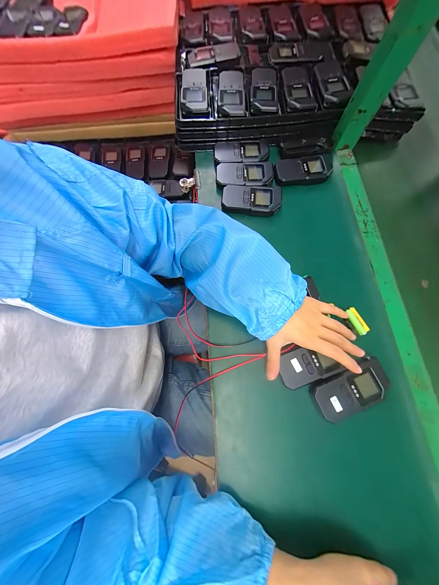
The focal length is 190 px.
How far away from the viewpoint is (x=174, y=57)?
0.427 m

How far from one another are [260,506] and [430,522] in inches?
8.54

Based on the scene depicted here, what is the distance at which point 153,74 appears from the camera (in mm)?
457

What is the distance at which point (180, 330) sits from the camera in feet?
1.722

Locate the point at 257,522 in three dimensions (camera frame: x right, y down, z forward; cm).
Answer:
(5.0, 30.2, 25.4)

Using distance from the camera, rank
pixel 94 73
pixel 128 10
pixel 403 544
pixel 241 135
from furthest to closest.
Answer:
1. pixel 128 10
2. pixel 94 73
3. pixel 241 135
4. pixel 403 544

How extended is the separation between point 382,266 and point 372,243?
0.162 feet

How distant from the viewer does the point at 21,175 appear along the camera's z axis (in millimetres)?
167

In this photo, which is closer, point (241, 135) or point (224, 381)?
point (224, 381)

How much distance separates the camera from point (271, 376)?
0.294 m

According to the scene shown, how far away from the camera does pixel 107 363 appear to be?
11.06 inches

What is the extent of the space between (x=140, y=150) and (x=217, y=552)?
31.24 inches

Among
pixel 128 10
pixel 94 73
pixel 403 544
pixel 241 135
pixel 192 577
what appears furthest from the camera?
pixel 128 10

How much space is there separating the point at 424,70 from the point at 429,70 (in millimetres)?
16

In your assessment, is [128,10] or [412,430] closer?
[412,430]

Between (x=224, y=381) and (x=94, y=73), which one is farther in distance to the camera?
(x=94, y=73)

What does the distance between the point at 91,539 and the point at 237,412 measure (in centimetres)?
19.8

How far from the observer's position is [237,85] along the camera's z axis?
39.7 centimetres

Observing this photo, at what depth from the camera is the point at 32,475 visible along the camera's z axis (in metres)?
0.154

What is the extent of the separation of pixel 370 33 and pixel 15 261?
2.647 ft

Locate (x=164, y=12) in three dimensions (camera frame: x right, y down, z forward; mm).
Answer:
(-140, -717, 495)

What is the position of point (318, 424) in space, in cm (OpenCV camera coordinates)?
(15.2, 20.2, 29.6)

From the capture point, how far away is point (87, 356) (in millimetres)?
236
